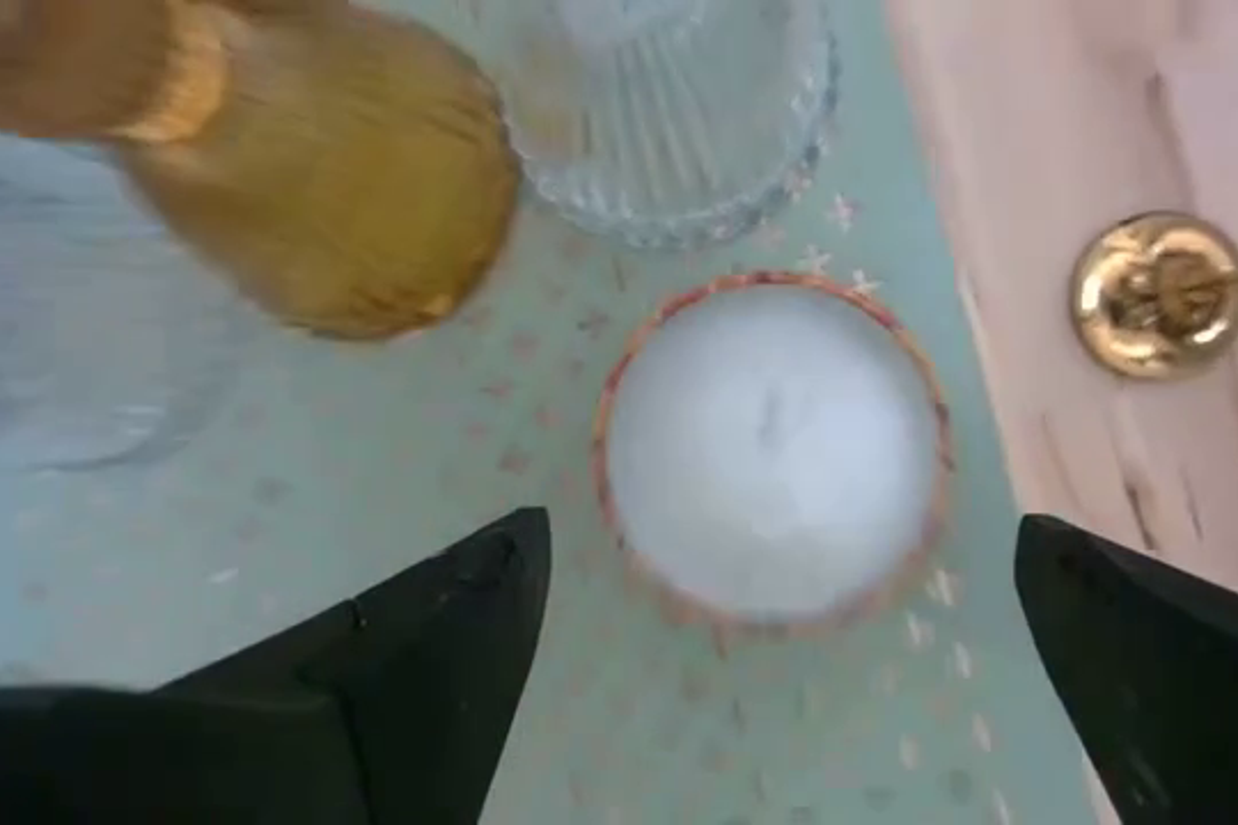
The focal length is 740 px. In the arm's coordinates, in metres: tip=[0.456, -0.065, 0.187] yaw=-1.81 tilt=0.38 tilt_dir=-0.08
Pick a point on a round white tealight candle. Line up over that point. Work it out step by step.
Round white tealight candle: pixel (771, 450)
Spot straight below the gripper: (786, 532)
Error right in the image ≈ -0.002 m
Error up in the image ≈ 0.013 m
Image right, in the arm's axes = (cos(yaw), sin(yaw)) = (cos(-1.81), sin(-1.81)) = (-0.237, -0.972)
Image up, in the arm's axes = (-sin(yaw), cos(yaw)) = (0.972, -0.237)
Move = error right × image right + error up × image up = -0.002 × (-0.237, -0.972) + 0.013 × (0.972, -0.237) = (0.013, -0.001) m
Goal = tip + move = (0.456, -0.065) + (0.013, -0.001) = (0.469, -0.066) m
Distance to move = √(0.013² + (-0.001)²) = 0.013 m
Lined up already (within 0.02 m)? 0.013 < 0.02, so yes
